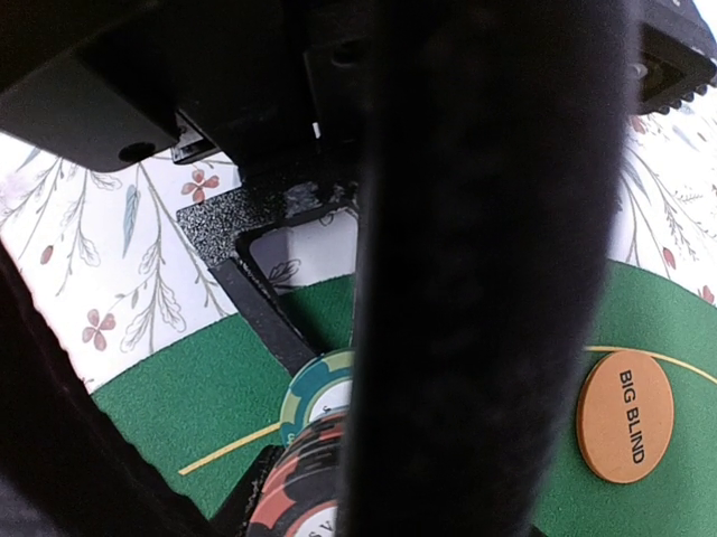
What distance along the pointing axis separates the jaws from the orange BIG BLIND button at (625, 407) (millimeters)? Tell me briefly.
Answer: About 11 mm along the axis.
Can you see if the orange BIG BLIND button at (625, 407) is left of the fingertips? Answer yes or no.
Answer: No.
